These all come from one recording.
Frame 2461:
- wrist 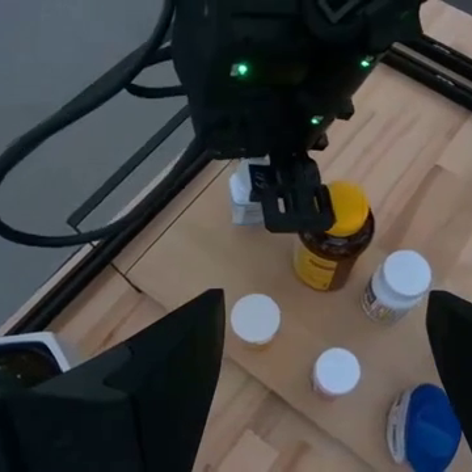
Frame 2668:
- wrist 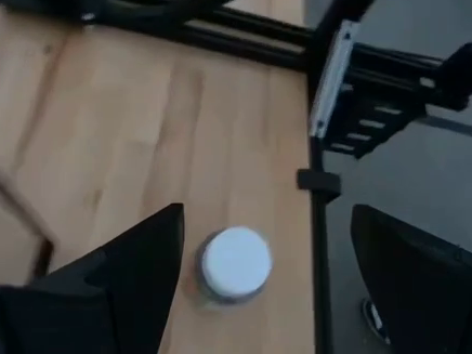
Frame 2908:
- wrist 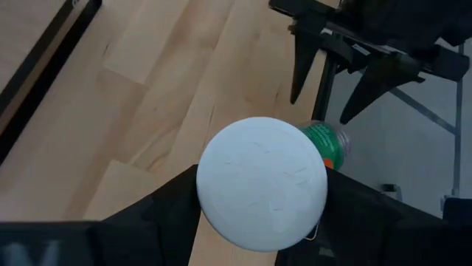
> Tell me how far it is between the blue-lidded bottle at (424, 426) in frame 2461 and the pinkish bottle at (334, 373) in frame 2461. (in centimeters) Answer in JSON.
{"estimate_cm": 8.0}
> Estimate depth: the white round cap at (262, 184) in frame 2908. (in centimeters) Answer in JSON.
{"estimate_cm": 8.6}
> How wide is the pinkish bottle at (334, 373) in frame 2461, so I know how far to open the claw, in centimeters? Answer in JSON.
{"estimate_cm": 4.1}
